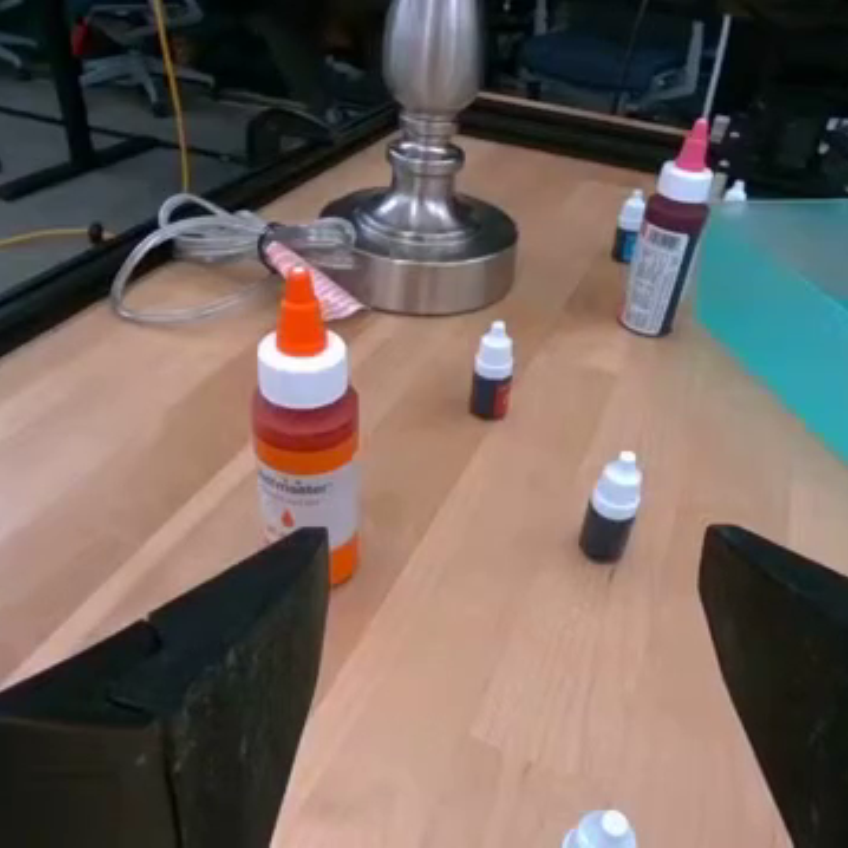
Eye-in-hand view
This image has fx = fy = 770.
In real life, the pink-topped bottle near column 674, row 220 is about 12.0cm long.
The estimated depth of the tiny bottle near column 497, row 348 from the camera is 35.8cm.
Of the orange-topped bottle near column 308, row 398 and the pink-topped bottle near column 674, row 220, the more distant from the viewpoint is the pink-topped bottle.
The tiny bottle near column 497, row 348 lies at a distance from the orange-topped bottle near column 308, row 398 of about 14.4cm.
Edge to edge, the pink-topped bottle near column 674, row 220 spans 3.2cm.
